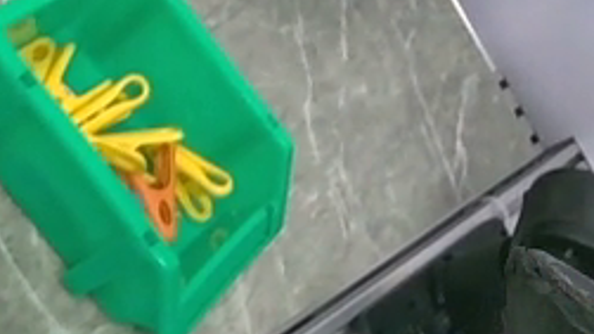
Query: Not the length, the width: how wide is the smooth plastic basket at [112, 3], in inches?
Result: 5.1 in
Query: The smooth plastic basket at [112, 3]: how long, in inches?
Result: 7.4 in
